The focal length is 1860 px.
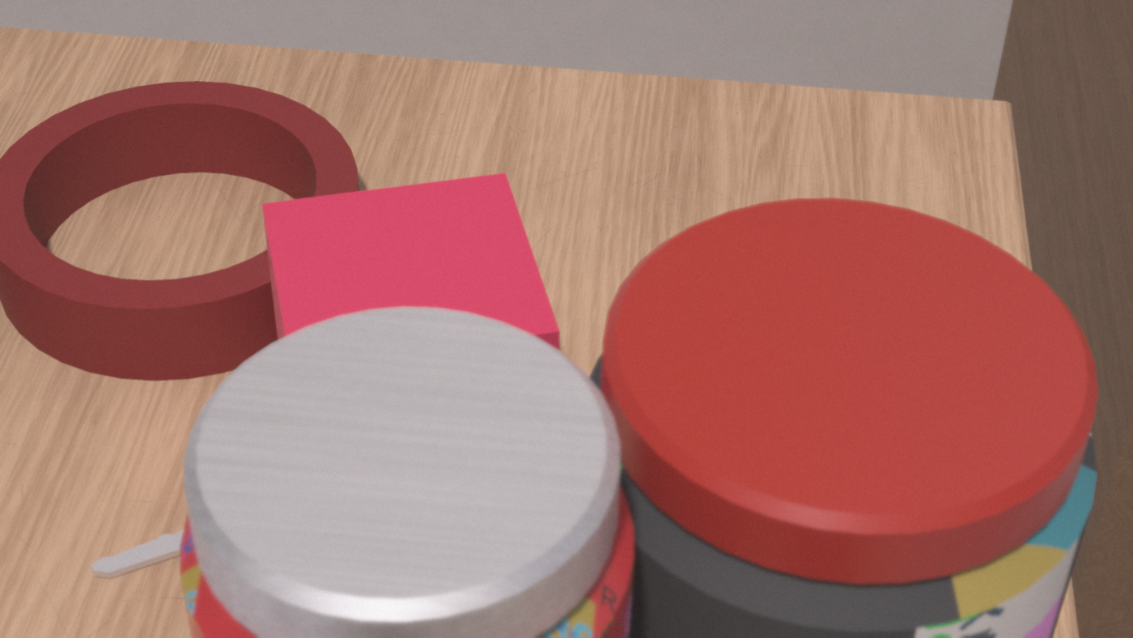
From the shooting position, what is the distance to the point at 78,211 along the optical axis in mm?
518

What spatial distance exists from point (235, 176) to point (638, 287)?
250mm

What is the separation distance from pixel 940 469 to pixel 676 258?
0.06m

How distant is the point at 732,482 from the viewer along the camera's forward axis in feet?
0.90

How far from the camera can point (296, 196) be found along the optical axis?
522mm

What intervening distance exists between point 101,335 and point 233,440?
0.694 feet

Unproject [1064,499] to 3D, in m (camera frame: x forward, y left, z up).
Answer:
(0.291, -0.078, -0.028)

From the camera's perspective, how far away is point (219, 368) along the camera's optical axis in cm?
46.9

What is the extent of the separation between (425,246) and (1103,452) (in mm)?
1105

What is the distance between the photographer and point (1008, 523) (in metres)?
0.28

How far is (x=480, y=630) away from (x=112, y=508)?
21.4cm

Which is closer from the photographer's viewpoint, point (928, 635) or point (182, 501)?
point (928, 635)

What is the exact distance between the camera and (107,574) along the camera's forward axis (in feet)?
1.37

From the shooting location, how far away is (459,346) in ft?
0.90

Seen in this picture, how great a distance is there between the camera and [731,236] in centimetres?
31.9

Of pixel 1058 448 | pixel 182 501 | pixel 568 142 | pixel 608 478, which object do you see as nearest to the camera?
pixel 608 478

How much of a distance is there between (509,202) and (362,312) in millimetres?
155

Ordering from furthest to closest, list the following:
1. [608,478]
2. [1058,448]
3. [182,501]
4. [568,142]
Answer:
1. [568,142]
2. [182,501]
3. [1058,448]
4. [608,478]

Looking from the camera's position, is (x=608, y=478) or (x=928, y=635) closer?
(x=608, y=478)

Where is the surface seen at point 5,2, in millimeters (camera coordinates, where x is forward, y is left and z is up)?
(2296, 694, 391)

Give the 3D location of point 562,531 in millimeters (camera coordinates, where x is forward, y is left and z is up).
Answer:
(248, 1, -28)

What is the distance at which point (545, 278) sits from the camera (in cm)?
50.0

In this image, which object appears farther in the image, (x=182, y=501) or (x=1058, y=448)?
(x=182, y=501)
